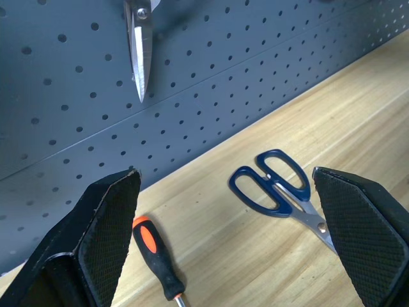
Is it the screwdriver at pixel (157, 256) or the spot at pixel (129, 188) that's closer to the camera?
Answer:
the spot at pixel (129, 188)
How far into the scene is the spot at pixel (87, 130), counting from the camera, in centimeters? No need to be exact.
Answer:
about 23 centimeters
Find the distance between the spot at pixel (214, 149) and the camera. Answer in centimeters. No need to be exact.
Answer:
about 34 centimeters
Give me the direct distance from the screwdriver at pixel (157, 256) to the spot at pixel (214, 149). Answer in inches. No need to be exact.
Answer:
about 6 inches
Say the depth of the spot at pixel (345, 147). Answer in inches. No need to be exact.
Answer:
about 12 inches
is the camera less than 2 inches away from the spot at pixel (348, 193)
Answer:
no
